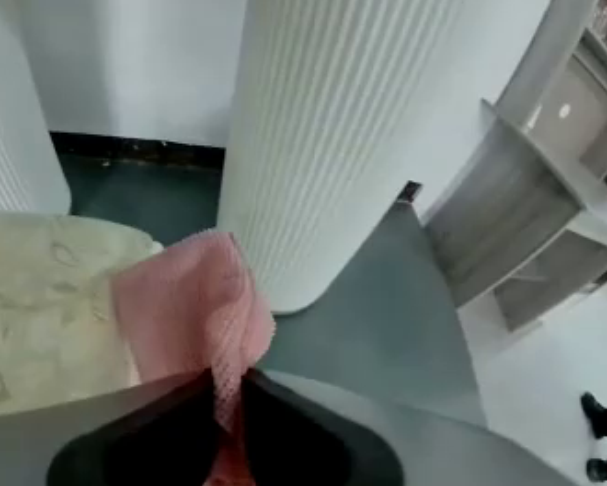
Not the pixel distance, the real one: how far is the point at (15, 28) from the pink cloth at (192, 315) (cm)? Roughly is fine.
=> 59 centimeters.
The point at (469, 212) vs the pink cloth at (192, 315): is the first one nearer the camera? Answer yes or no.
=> No.
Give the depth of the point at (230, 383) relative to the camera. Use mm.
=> 98 millimeters.
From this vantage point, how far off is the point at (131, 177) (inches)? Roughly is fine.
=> 28 inches.
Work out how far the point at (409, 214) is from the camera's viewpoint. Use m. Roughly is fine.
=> 1.01 meters.
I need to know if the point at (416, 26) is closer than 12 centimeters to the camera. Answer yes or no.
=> No.
